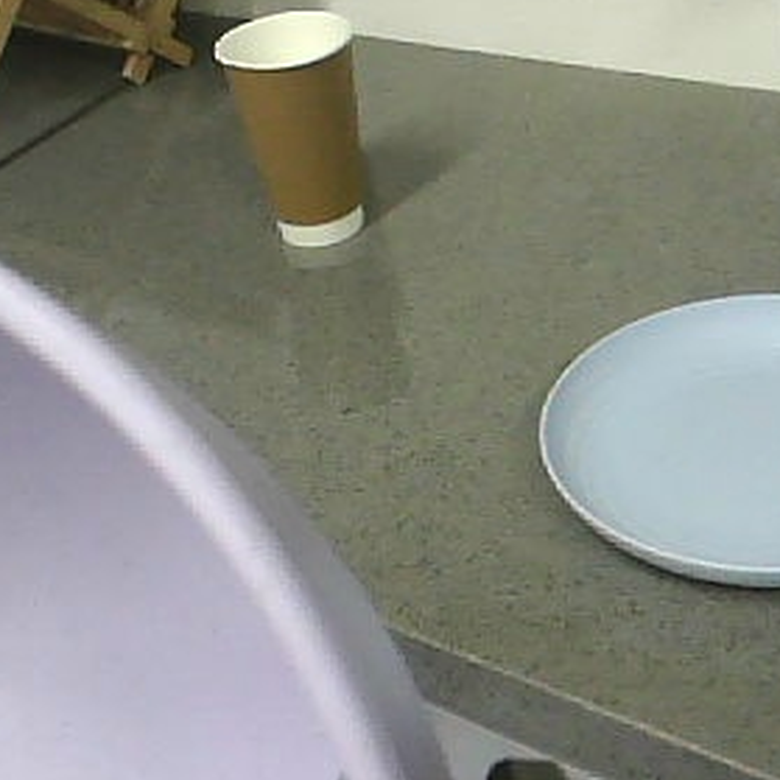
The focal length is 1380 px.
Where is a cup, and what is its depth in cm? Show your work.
Pixel: (286, 60)
Opposite edges: (281, 15), (302, 243)
Span in pixels = sqrt((302 - 281)^2 + (243 - 15)^2) = 229 px
Real span: about 14.7 cm
Distance = focal length * real span / span in pixels = 1380 * 14.7 / 229 = 88.6 cm
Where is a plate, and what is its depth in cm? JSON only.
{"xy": [733, 437], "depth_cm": 71.0}
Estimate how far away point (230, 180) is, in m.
1.03
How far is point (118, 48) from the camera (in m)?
1.27
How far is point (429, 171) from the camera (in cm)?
100.6
